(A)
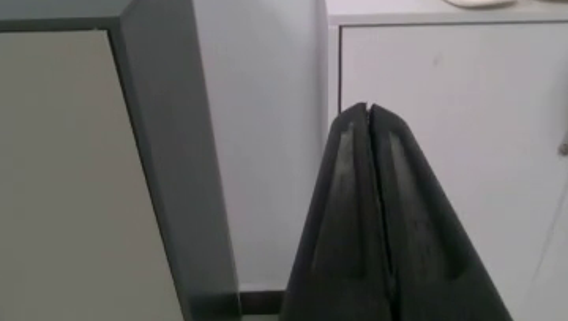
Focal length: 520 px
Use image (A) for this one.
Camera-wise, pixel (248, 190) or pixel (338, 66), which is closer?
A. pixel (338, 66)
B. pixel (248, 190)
A
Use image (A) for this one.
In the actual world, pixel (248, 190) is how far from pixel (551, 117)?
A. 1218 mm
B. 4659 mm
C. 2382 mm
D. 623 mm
D
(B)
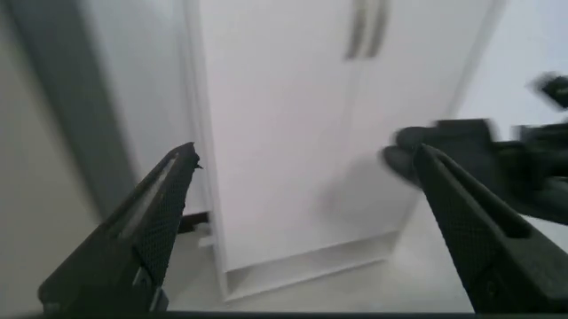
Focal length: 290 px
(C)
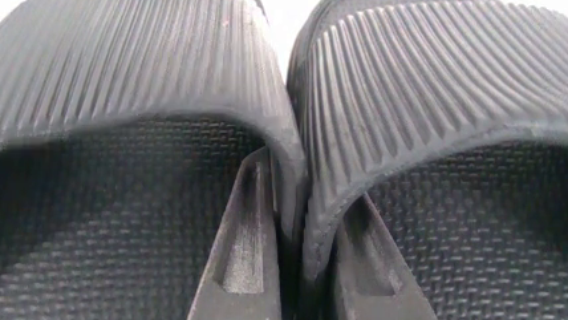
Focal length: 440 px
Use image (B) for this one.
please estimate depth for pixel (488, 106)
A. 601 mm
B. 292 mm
A
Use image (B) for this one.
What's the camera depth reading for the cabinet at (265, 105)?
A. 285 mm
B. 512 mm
B
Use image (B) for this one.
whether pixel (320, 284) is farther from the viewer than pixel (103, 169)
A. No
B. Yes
B
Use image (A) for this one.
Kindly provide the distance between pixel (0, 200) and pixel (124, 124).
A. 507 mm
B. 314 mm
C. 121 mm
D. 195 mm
D
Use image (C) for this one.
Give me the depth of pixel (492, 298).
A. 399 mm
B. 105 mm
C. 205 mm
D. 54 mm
B
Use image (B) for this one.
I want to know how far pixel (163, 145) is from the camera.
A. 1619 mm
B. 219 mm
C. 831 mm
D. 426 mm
C
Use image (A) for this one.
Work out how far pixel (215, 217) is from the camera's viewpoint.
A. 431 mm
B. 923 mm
B
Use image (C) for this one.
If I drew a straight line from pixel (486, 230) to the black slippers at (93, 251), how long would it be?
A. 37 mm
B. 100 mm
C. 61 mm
B
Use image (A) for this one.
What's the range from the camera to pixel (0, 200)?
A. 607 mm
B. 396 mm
A
